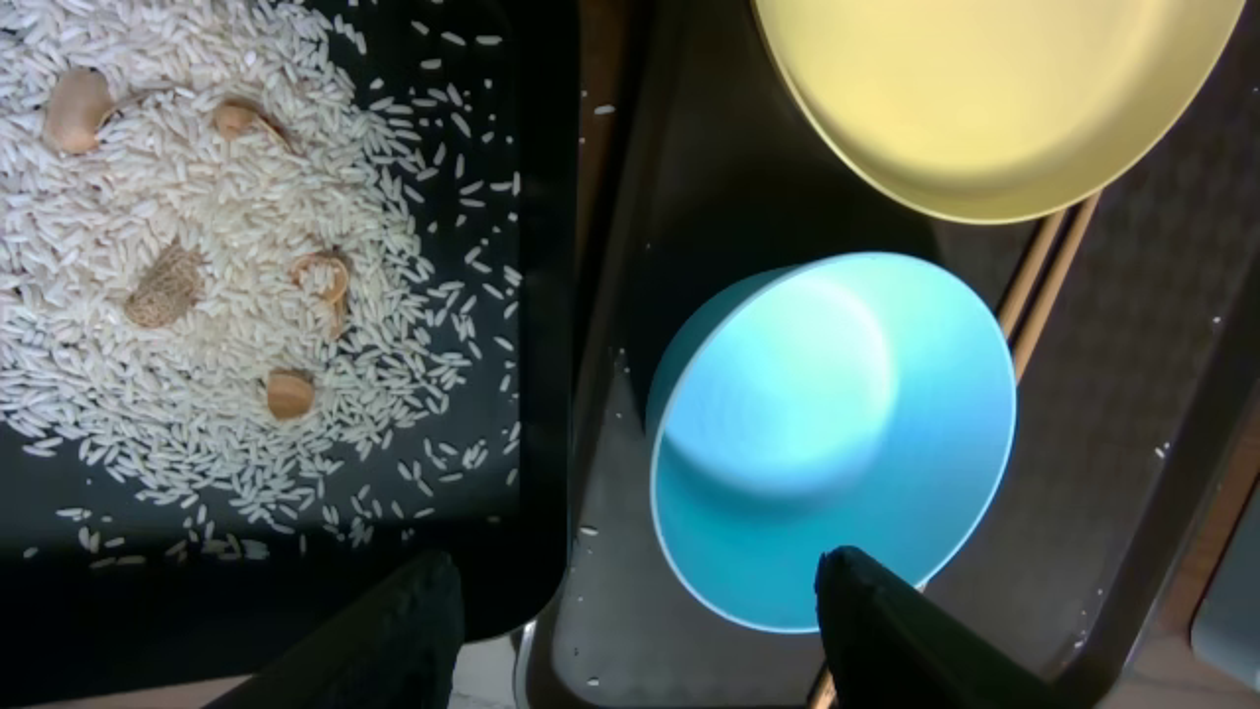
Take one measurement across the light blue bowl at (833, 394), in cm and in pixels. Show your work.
Actual size ≈ 11.7 cm
Edges: (653, 484), (1015, 399)
Size in pixels = √((1015 - 653)² + (484 - 399)²) = 372 px
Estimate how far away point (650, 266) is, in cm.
20.4
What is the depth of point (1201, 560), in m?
0.326
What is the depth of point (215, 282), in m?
0.168
